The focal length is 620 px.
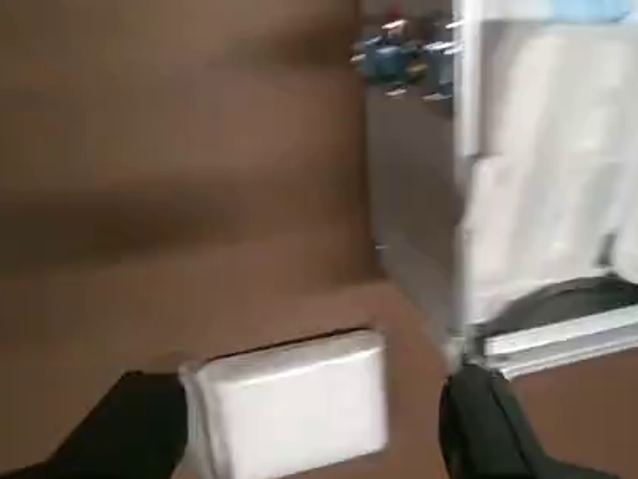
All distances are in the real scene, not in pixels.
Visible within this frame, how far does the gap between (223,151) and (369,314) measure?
0.418 ft

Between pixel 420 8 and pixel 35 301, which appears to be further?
pixel 35 301

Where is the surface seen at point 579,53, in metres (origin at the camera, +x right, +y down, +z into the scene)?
(0.100, -0.071, 0.226)

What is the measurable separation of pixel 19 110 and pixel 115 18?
5.9 centimetres

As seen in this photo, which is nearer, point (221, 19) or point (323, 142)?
point (221, 19)

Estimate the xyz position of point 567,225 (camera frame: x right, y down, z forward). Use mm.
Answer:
(106, -6, 258)

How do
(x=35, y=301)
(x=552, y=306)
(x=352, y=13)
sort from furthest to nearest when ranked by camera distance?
(x=35, y=301), (x=352, y=13), (x=552, y=306)

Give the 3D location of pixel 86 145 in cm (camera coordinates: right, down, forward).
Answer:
(-10.7, -4.4, 28.7)

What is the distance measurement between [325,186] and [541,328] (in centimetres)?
12.8

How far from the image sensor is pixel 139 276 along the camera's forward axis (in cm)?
31.8

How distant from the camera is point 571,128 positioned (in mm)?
239

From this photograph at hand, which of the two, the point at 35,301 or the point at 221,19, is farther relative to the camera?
the point at 35,301

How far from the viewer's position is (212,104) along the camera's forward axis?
0.292 meters

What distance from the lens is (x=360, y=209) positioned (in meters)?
0.331

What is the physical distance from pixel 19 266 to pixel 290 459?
0.572 ft

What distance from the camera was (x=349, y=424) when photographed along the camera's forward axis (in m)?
0.354

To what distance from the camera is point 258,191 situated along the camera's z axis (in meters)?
0.314

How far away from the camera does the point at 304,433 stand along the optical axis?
34.9 cm

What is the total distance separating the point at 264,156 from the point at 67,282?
115 millimetres

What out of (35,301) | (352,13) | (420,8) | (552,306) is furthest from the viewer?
(35,301)

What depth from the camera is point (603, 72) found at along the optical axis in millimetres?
229

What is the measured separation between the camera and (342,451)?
35.8cm

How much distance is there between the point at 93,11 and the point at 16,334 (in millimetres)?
162
